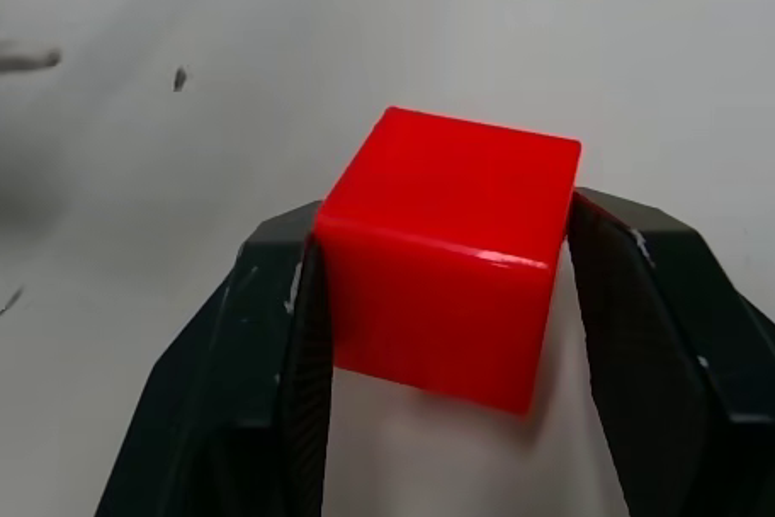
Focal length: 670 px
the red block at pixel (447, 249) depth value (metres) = 0.078
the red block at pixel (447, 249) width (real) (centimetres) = 2.9
